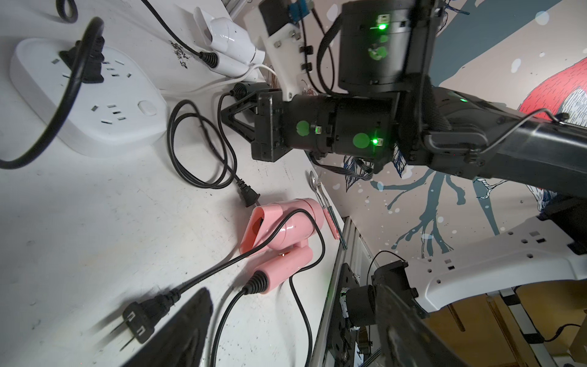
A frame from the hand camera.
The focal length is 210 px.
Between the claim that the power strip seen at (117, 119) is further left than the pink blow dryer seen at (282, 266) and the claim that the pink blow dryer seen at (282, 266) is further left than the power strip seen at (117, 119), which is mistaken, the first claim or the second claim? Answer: the second claim
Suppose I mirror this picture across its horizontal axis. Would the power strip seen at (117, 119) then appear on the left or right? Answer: left
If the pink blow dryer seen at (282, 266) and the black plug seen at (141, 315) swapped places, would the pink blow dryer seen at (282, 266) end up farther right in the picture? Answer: no
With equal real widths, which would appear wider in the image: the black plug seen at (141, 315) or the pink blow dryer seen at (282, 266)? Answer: the black plug
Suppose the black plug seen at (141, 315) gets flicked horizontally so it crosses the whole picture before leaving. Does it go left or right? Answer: right
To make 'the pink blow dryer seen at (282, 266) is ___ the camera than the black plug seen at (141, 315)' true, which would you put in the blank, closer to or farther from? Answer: farther from
